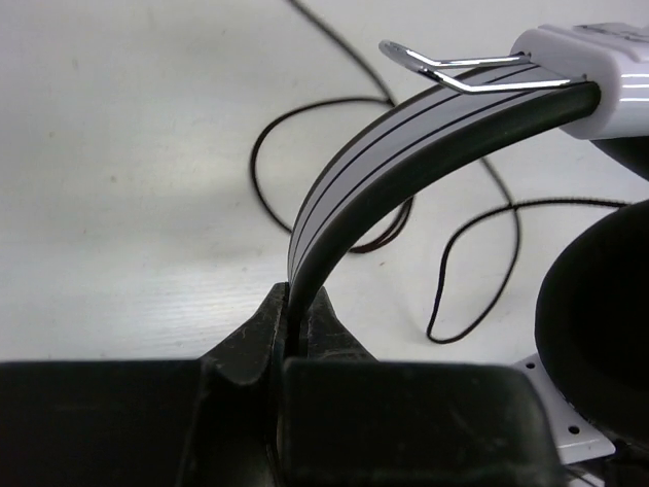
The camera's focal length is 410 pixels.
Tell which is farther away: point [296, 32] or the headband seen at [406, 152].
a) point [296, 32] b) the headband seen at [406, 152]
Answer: a)
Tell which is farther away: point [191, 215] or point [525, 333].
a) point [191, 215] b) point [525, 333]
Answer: b)
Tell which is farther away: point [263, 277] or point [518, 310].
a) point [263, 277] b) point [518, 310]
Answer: b)
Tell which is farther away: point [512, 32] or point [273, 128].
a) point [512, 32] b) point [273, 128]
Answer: a)
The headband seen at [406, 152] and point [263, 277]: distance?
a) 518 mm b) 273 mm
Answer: b)
